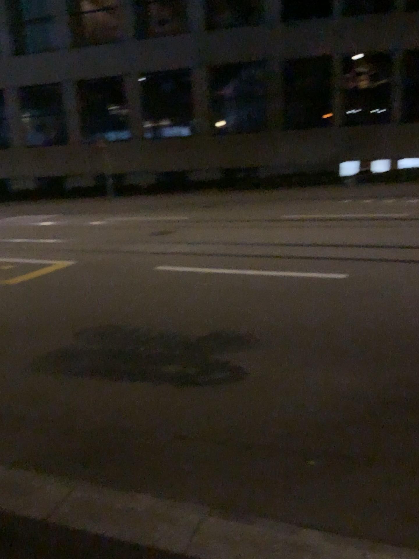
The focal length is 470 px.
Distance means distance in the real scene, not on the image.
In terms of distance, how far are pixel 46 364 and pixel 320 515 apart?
110 inches

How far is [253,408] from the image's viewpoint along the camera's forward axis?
3.24m

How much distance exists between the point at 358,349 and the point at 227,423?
1.51 metres

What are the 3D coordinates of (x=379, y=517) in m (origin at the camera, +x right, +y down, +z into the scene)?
(0.81, 1.15, 2.21)

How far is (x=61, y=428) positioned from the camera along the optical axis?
3174mm

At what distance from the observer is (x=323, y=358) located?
389 centimetres

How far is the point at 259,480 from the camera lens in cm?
253

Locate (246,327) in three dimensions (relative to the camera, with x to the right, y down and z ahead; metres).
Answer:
(0.38, 0.54, 4.68)

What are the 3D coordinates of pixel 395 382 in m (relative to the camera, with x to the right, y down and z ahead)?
(1.35, 0.79, 3.39)

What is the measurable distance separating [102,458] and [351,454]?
1.46m

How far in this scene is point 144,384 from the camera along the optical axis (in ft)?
12.1

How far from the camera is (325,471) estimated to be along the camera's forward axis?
8.40 feet

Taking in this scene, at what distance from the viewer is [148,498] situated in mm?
2379

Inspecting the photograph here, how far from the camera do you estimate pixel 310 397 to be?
10.9 ft

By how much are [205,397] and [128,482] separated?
0.99 metres

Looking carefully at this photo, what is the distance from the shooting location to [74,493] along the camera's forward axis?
2.43 metres

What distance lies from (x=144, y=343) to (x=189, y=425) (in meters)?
1.54
